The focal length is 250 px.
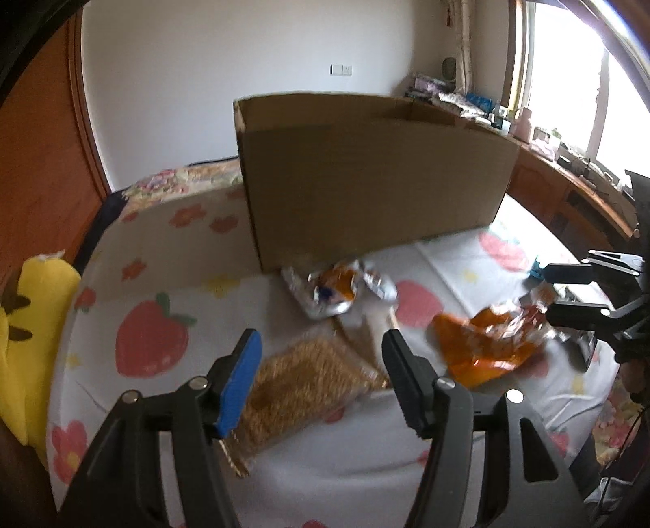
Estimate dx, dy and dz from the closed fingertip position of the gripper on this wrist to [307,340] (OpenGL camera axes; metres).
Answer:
(-0.009, -0.009, -0.019)

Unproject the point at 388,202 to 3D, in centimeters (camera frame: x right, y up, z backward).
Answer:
(5.5, 5.6, -19.7)

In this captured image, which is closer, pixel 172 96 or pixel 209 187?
pixel 209 187

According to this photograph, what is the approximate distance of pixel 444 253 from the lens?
23.8 centimetres

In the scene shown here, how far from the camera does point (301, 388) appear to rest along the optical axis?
123mm

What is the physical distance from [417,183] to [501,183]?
0.477ft

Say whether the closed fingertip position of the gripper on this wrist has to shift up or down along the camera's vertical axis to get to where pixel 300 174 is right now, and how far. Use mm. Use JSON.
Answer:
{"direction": "up", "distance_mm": 97}

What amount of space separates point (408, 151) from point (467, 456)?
0.186 metres

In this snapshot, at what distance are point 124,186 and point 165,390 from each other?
2.171 metres

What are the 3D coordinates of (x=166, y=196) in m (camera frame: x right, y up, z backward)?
(-0.594, 0.277, -0.787)

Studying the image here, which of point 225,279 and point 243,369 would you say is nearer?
point 243,369

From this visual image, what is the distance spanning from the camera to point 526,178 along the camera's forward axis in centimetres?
97.0

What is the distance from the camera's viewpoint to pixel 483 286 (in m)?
0.206

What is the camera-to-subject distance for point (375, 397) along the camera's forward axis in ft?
0.454

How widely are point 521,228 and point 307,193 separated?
1.107 ft

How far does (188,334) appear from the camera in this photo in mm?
165

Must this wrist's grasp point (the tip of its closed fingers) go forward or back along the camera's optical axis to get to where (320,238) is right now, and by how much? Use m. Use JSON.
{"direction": "forward", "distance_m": 0.070}

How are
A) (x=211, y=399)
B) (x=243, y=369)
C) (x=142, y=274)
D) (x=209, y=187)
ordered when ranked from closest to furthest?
(x=211, y=399) < (x=243, y=369) < (x=142, y=274) < (x=209, y=187)

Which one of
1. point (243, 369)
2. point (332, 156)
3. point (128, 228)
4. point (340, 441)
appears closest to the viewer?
point (243, 369)

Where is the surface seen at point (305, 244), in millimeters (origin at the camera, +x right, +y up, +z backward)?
(-14, 20, -201)

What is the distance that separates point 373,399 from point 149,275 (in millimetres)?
229

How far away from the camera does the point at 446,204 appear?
224 mm

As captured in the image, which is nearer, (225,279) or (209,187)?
(225,279)

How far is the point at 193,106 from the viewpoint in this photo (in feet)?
4.313

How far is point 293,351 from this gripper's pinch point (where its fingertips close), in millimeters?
25

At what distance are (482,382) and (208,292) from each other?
219 millimetres

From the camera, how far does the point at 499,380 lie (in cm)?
13.8
